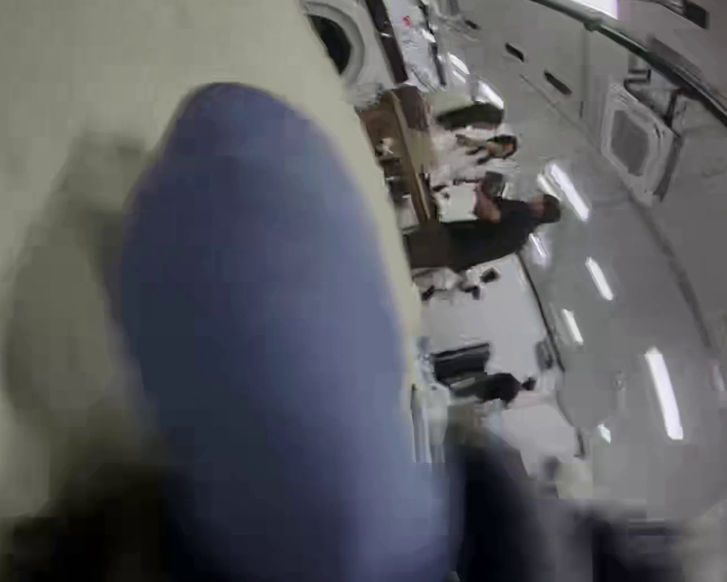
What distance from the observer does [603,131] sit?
2.801 m

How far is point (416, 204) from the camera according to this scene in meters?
1.819

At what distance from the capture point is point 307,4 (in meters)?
0.893

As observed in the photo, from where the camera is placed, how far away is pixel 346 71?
116.5 centimetres

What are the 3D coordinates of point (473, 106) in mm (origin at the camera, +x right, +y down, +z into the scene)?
(799, -1290, 1954)

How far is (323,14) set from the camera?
0.939m

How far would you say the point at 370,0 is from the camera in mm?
899

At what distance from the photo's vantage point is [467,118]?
1.980m

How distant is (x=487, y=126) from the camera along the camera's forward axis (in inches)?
79.66

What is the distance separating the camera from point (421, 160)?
1.887 metres
